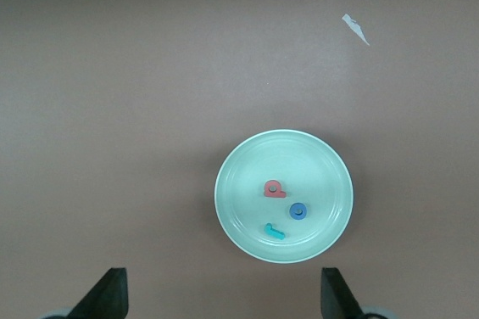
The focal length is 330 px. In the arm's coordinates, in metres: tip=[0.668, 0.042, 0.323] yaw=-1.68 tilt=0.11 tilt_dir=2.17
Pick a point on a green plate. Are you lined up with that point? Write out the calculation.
Green plate: at (252, 165)
Where the gripper would land: (258, 157)
Offset right in the picture: about -0.009 m
Offset up in the picture: about -0.013 m
Picture right, in the arm's axes = (cos(yaw), sin(yaw)) = (cos(-1.68), sin(-1.68)) = (-0.109, -0.994)
Picture up, in the arm's axes = (-sin(yaw), cos(yaw)) = (0.994, -0.109)
Move = offset right * picture right + offset up * picture up = -0.009 * (-0.109, -0.994) + (-0.013) * (0.994, -0.109) = (-0.012, 0.010) m
Target = tip + move = (0.668, 0.042) + (-0.012, 0.010) = (0.656, 0.052) m
Length of the move = sqrt((-0.012)^2 + 0.010^2) = 0.016 m
Lined up (within 0.02 m)? 0.016 < 0.02, so yes
